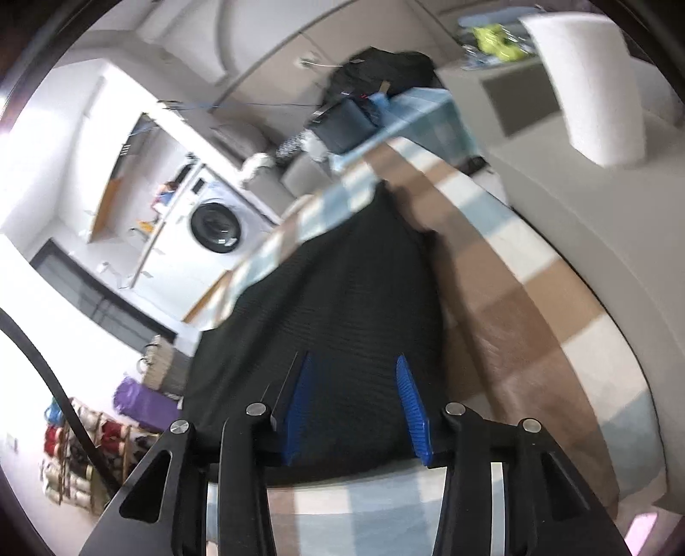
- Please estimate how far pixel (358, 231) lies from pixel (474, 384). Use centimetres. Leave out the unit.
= 23.7
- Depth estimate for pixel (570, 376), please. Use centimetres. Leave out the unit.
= 11.9
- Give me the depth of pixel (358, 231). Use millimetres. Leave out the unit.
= 333
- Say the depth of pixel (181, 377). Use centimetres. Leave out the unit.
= 160.6
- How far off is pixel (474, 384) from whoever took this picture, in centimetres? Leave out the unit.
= 16.4
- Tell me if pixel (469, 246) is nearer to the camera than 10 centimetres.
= no
